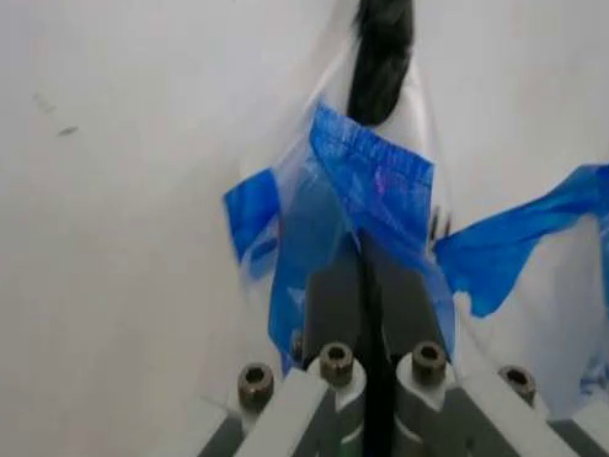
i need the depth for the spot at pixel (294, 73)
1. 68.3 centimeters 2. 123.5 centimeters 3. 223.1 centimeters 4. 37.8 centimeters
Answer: 4
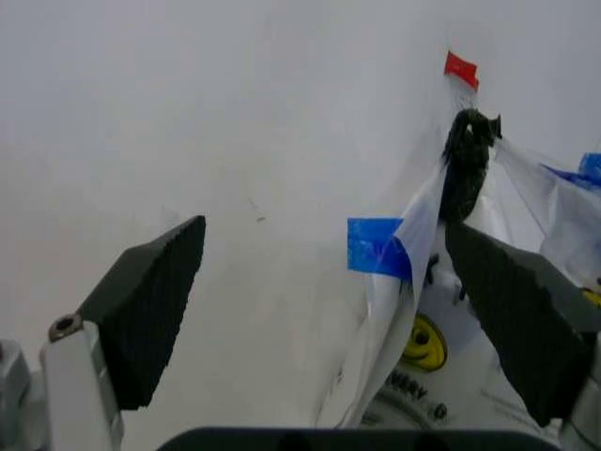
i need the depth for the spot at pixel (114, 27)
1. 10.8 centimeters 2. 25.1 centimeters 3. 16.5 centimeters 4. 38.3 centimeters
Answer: 4
